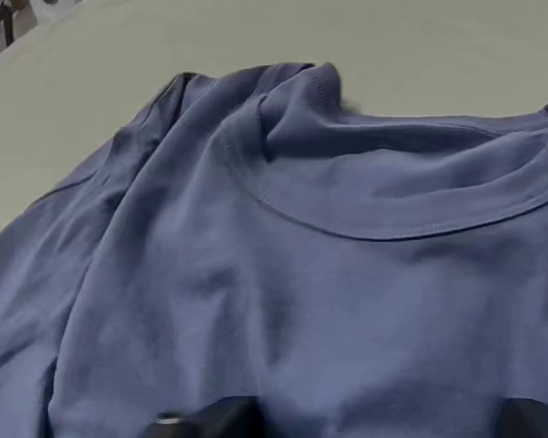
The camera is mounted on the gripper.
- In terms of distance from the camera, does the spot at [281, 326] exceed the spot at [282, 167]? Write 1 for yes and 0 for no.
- 0
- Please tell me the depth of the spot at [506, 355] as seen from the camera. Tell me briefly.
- Seen from the camera, the spot at [506, 355] lies at a depth of 10.4 cm.
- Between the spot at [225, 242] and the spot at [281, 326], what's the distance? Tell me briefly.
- distance from the spot at [225, 242] to the spot at [281, 326] is roughly 4.8 cm
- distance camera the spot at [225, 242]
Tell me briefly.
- Relative to the camera, the spot at [225, 242] sits at a depth of 16.4 cm.
